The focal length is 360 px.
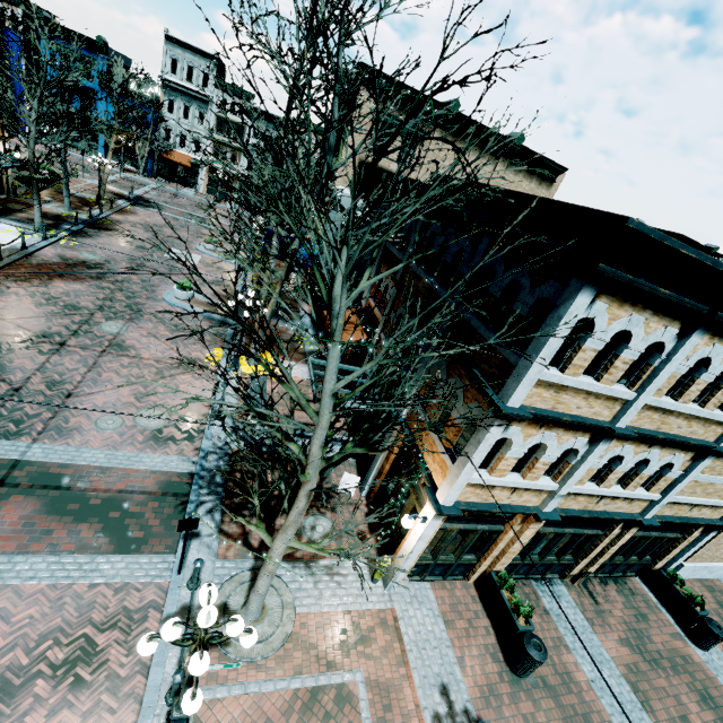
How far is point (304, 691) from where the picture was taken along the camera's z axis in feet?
23.6

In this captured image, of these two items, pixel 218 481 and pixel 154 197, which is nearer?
pixel 218 481

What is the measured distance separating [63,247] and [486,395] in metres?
24.0

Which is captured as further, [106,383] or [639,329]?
[106,383]

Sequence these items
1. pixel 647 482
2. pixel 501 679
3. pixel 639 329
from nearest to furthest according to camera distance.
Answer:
1. pixel 639 329
2. pixel 501 679
3. pixel 647 482

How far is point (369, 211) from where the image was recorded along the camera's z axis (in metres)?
4.36

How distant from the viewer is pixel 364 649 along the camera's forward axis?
26.9 feet

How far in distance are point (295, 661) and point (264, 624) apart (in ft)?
3.17

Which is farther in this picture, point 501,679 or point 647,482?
point 647,482

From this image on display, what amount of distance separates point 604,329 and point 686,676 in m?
11.6

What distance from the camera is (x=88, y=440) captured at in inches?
411

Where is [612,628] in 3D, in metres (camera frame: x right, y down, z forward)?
(7.64, 8.12, 10.98)

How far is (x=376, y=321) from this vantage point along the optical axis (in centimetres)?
1559

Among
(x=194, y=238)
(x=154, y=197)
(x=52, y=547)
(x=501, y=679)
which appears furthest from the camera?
(x=154, y=197)

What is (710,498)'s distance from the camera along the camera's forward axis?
36.1 ft

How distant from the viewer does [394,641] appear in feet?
28.1

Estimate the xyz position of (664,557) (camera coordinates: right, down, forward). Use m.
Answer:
(10.68, 6.90, 12.73)

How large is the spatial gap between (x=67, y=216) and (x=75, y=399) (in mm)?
19287

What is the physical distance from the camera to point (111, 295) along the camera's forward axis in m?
17.5

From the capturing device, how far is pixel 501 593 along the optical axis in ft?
31.6

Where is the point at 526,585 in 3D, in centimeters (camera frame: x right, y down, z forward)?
(514, 697, 1123)

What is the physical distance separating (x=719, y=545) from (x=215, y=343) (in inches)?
856

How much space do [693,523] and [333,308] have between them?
44.5 ft
